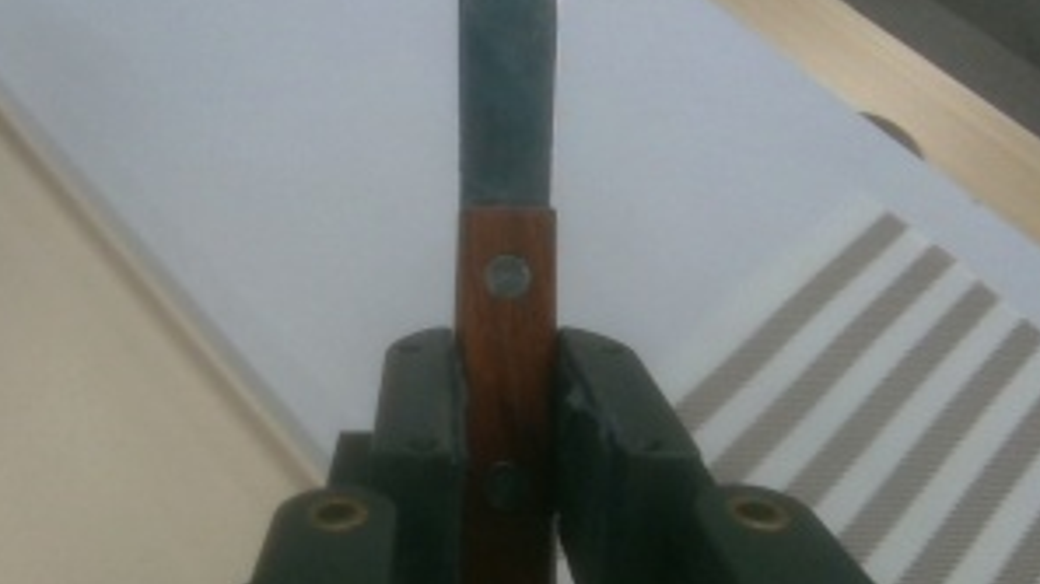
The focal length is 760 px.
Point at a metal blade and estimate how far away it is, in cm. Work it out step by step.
Pixel: (509, 61)
Opposite edges: (460, 62), (555, 62)
Size in pixels = 555 - 460 = 95 px
Physical size ≈ 1.1 cm
Depth = focal length × physical size / size in pixels = 760 × 1.1 / 95 = 8.8 cm
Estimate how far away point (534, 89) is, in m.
0.089
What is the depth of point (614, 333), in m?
0.284
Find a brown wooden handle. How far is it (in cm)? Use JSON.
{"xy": [502, 445], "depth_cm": 8.9}
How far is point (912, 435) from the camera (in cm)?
28.0
